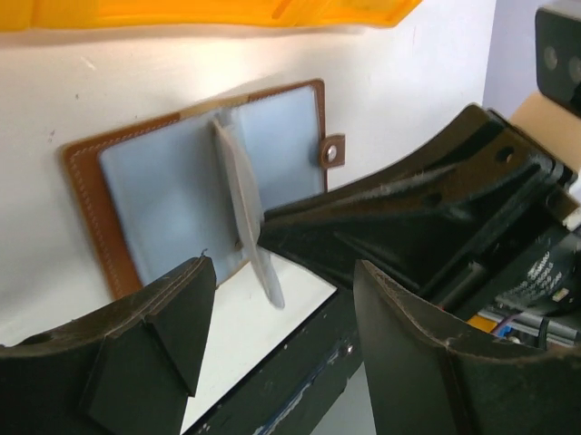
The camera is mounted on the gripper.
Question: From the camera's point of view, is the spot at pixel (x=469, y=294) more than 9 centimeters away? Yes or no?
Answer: yes

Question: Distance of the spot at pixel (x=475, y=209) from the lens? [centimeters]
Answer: 16.0 centimeters.

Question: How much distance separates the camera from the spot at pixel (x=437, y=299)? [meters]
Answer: 0.174 meters, roughly.

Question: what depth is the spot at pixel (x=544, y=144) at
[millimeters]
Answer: Maybe 170 millimeters.

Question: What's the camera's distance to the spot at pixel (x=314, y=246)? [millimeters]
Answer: 184 millimeters from the camera.

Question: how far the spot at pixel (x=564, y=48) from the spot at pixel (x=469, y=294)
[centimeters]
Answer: It comes to 10.8 centimeters.

